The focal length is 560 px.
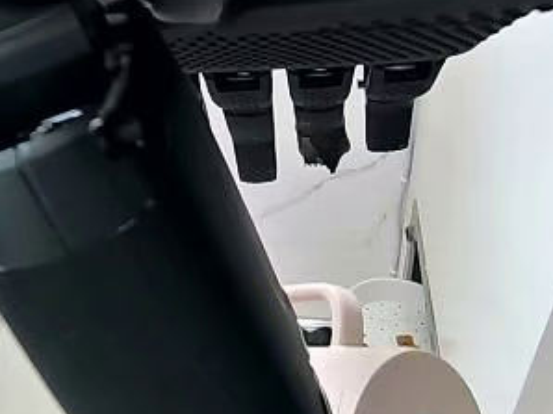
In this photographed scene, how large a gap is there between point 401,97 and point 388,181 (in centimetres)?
71.9

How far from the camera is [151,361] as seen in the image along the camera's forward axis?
0.215 ft

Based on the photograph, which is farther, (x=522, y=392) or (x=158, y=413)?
(x=522, y=392)

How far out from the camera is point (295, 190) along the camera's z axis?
0.887 m

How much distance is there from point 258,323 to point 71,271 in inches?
0.99

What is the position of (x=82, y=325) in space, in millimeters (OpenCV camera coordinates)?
(-22, 14, 62)

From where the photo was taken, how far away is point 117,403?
0.221 feet

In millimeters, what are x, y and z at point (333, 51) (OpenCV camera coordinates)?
(8, -22, 80)

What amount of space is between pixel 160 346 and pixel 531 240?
13.34 inches

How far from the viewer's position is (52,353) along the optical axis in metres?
0.064

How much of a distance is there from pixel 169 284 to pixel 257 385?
1.9cm

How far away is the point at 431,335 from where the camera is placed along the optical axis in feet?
2.154

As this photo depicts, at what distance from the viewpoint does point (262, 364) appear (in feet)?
0.238

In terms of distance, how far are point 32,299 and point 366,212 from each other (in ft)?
2.806

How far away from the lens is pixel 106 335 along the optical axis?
6.3cm

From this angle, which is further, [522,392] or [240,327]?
[522,392]

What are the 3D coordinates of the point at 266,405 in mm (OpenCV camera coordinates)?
(-1, 27, 74)

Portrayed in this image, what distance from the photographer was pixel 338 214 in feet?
2.975

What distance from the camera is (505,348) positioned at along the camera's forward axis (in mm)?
401

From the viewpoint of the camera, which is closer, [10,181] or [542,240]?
[10,181]
